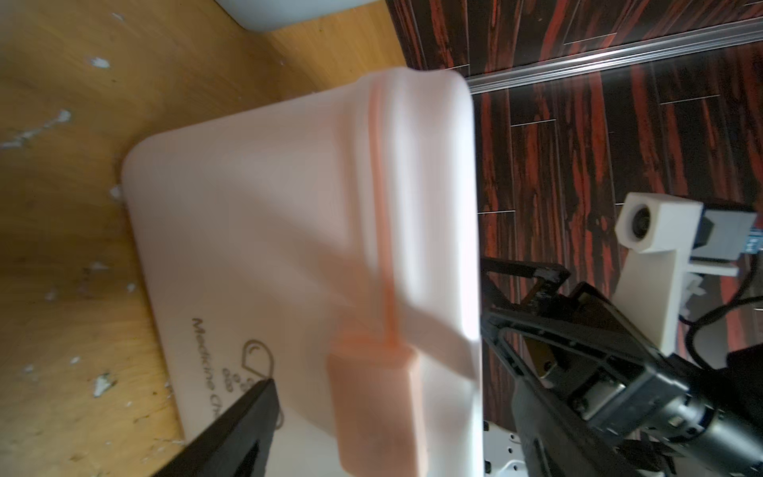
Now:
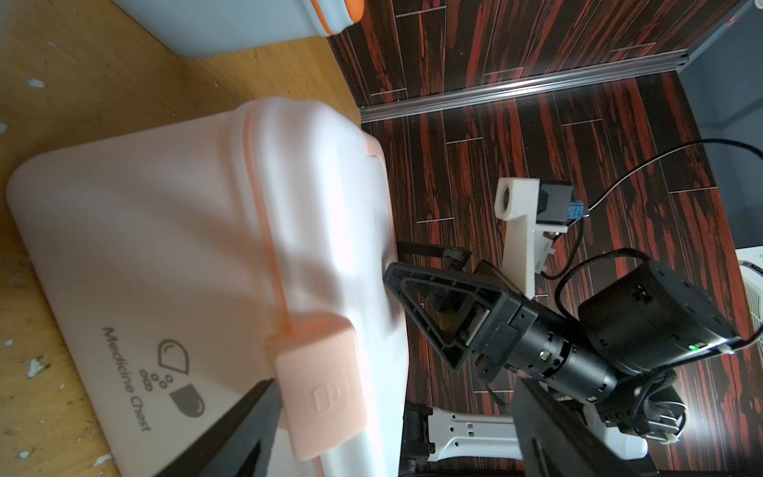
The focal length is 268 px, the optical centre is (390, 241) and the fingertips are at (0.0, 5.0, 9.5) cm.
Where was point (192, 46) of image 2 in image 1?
[259, 17]
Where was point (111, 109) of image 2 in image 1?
[178, 93]
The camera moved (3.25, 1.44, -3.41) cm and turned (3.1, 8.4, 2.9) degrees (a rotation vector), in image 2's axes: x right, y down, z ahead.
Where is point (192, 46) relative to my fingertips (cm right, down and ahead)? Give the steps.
Same point in image 1: (259, 17)
Lens distortion: small
With the camera's turn undone = (259, 17) rotated by (-3.1, -8.4, -2.9) degrees = (202, 30)
Disparity in y = 30 - 46 = -16 px
Pixels from centre = 30 - 241 = -211 px
Depth = (focal length · move down - pixels from centre · move ahead) / disparity = (268 · 1.44 - (-211) · (-3.41)) / (-16) = (385.92 - 719.51) / (-16) = -333.59 / (-16) = 20.8 cm
Right of the camera ≈ -15.5 cm
Down from the camera ≈ -14.2 cm
Offset = (right, down, depth) - fingertips = (-15.5, -14.2, 20.8) - (0.0, 5.0, 9.5) = (-15.5, -19.2, 11.3) cm
Between the fingers? no
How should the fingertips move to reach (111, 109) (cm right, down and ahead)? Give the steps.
Same point in image 1: (178, 93)
Lens distortion: small
With the camera's turn undone = (178, 93) rotated by (-3.1, -8.4, -2.9) degrees = (105, 105)
Disparity in x = 105 - 111 = -6 px, too small to triangulate
Depth by eye ≈ 16.7 cm
Right of the camera ≈ -17.5 cm
Down from the camera ≈ -7.7 cm
Offset = (right, down, depth) - fingertips = (-17.5, -7.7, 16.7) - (0.0, 5.0, 9.5) = (-17.5, -12.7, 7.2) cm
Between the fingers? no
